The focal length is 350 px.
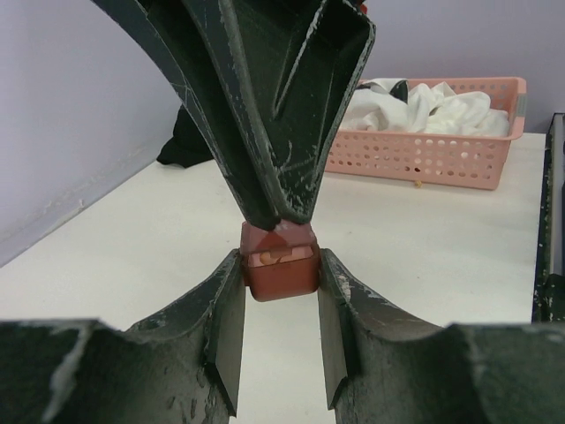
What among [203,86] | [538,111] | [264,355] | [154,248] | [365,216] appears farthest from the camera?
[538,111]

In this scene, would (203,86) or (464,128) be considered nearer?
(203,86)

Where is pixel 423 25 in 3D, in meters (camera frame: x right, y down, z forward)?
(0.239, -0.328, 0.601)

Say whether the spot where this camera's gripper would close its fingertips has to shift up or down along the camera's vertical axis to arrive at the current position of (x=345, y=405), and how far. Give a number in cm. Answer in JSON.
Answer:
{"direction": "down", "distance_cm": 2.8}

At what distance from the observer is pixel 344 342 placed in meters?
0.081

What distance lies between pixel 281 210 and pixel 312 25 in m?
0.068

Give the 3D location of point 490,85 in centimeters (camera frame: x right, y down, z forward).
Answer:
(32.7, -20.4, 55.1)

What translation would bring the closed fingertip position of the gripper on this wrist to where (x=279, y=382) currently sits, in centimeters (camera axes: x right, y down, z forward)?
(-0.5, 13.8, 16.5)

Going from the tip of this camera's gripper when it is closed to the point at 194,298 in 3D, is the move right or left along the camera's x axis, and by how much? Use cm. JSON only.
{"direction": "left", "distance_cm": 2.3}

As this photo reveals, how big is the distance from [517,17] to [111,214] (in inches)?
29.29

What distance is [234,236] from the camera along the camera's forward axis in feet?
1.619

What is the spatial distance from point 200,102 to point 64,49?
2.138 ft

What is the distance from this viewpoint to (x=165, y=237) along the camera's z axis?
523 millimetres

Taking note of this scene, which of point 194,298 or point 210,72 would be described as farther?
point 210,72

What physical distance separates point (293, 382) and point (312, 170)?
0.257 m

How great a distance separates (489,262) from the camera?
1.228 ft

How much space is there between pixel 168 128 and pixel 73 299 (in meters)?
0.487

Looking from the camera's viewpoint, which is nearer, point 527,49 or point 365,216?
point 365,216

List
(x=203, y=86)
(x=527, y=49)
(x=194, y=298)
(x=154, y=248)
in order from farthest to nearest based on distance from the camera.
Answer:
1. (x=527, y=49)
2. (x=154, y=248)
3. (x=203, y=86)
4. (x=194, y=298)

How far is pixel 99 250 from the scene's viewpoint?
0.529 m

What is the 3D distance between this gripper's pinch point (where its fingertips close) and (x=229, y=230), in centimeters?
36.8

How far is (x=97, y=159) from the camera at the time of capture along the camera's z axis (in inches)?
27.23

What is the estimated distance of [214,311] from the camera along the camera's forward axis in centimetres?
8.3

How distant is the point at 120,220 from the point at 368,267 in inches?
16.74

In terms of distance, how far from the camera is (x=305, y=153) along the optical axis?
118 mm

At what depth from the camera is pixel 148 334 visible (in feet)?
0.213

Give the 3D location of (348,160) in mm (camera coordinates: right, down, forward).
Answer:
(95, -80, 542)
